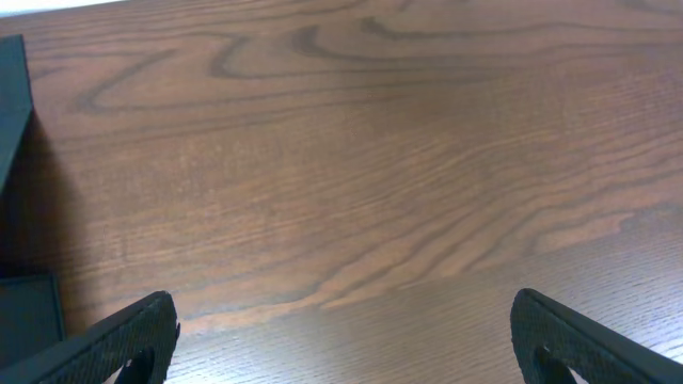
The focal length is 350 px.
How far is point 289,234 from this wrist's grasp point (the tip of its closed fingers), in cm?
24.6

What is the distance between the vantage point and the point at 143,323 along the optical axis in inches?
3.21

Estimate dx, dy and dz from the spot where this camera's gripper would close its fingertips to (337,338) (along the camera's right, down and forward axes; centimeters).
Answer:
(0.0, 10.5, 23.0)

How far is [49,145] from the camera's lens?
0.331 m

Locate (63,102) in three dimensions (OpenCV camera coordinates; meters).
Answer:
(-0.271, -0.086, 0.338)

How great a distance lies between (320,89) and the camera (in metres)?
0.362

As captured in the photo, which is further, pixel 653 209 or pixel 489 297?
pixel 653 209

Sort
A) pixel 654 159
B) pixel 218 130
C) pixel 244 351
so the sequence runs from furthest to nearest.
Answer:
pixel 654 159 → pixel 218 130 → pixel 244 351

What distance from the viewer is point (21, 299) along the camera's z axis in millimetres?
274

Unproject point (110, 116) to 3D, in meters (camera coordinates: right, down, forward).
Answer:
(-0.226, -0.073, 0.340)

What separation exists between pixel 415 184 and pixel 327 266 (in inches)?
4.79

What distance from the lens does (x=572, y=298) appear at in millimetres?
349

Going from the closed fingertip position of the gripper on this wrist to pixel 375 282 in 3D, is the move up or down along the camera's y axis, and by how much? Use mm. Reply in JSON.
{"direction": "down", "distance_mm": 54}

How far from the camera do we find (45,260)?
0.315 metres

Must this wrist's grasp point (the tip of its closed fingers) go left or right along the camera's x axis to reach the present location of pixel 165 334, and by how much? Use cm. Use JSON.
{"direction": "left", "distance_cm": 4.6}

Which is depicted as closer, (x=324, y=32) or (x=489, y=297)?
(x=489, y=297)

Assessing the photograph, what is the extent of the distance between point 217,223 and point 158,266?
0.066 m

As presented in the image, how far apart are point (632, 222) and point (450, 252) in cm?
20.5

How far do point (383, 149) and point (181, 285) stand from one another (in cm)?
23.5

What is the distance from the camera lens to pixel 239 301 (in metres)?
0.323

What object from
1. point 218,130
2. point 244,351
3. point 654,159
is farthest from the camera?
point 654,159

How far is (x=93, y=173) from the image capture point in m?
0.330

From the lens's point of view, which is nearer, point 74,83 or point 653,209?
point 74,83

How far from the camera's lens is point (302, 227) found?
338 mm

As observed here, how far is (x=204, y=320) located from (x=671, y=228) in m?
0.491

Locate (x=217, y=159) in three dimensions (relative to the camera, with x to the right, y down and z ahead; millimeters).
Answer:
(-120, -31, 342)

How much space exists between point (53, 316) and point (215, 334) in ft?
0.457
